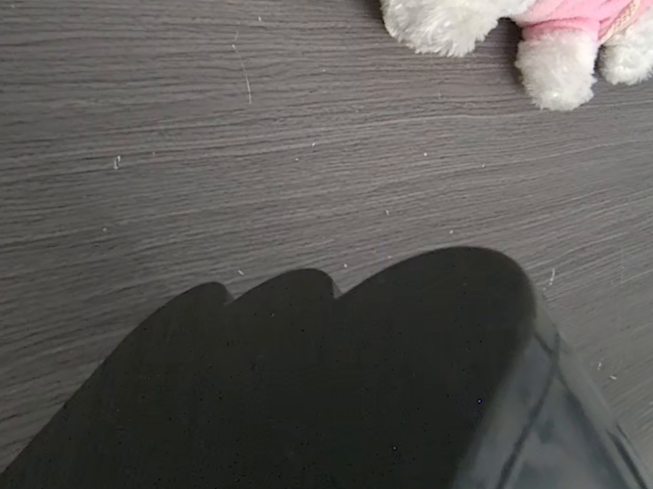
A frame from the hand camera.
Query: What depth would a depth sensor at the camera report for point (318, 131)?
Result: I'd estimate 34.5 cm.
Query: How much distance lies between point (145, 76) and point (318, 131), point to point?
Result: The distance is about 10.1 cm.
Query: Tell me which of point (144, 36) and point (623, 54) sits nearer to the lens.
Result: Point (144, 36) is nearer.
